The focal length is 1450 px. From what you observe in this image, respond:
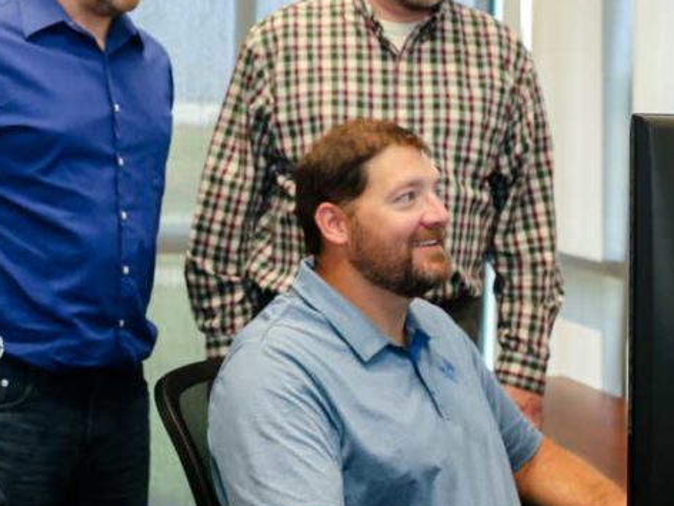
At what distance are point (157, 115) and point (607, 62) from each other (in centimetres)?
164

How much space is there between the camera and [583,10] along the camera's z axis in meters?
4.01

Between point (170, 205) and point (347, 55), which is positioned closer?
point (347, 55)

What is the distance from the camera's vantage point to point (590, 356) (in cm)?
399

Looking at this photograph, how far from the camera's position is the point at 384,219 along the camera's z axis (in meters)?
2.09

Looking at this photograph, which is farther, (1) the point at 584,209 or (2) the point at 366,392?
(1) the point at 584,209

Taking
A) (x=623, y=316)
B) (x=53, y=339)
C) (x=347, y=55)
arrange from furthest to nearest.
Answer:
(x=623, y=316) → (x=347, y=55) → (x=53, y=339)

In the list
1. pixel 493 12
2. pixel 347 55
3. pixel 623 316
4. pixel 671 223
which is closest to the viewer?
pixel 671 223

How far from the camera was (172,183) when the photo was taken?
4.33 metres

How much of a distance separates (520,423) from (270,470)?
56cm

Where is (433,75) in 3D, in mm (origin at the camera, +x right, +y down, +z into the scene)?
(186, -344, 2817)

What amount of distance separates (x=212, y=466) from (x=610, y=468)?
94 centimetres

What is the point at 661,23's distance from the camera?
3.48 meters

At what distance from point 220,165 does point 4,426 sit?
70 cm

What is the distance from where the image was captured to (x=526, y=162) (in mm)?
2899

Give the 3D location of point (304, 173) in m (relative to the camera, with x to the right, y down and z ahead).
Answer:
(-0.05, -0.12, 2.19)

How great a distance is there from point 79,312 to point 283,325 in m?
0.55

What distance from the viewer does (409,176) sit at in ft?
7.01

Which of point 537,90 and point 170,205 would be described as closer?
point 537,90

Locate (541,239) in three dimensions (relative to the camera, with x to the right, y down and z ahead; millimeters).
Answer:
(408, -27, 2903)

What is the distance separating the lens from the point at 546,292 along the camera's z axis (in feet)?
9.52

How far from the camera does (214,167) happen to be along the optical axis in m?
2.79

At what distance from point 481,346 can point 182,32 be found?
1.34m
